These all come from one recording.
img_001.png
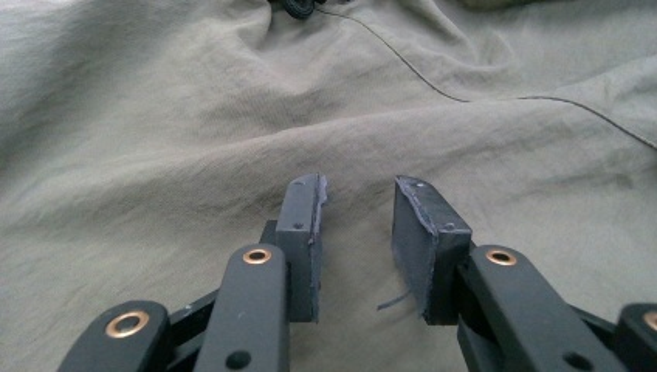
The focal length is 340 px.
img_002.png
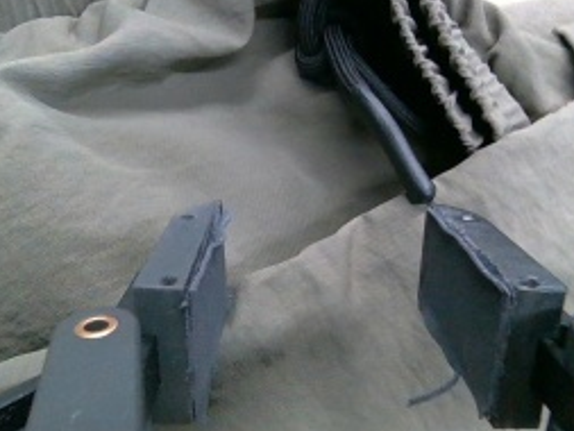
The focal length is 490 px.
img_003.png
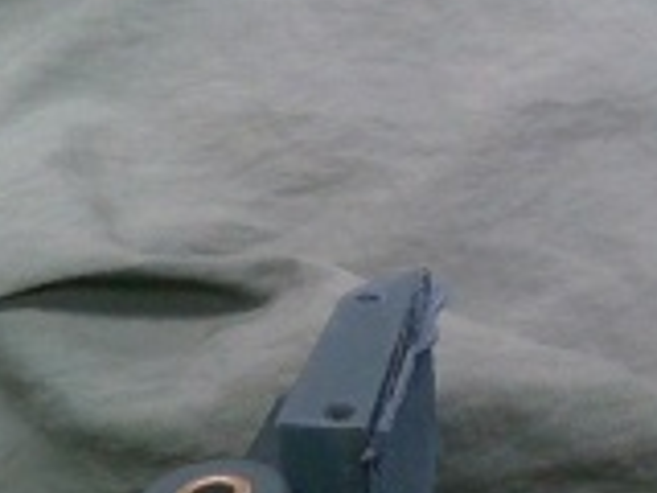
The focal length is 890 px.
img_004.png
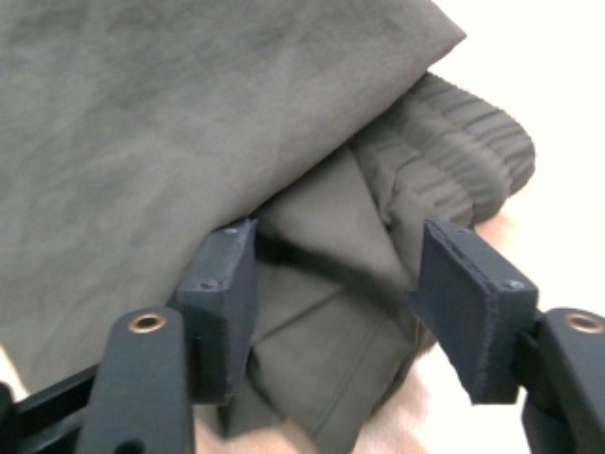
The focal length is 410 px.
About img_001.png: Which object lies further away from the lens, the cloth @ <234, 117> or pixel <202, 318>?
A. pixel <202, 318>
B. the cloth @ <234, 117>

B

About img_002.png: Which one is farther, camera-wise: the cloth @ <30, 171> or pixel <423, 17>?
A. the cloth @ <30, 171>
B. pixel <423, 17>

B

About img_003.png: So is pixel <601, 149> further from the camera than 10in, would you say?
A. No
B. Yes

A

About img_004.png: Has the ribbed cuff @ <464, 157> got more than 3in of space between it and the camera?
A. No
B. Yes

B

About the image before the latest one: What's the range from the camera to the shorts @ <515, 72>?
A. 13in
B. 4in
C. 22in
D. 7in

D

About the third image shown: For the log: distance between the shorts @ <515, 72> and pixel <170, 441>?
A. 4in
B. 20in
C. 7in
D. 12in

A

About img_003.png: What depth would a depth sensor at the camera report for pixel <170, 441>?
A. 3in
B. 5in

B

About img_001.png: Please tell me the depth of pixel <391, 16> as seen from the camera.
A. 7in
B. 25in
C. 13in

A

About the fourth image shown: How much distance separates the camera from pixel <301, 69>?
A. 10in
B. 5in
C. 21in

B

